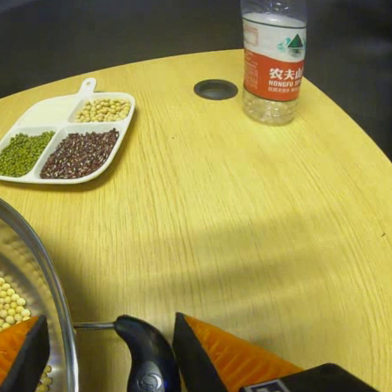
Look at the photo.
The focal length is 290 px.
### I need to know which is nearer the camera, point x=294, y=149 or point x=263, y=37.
point x=263, y=37

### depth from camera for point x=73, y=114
29.5 cm

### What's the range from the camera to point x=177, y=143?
27.2 cm

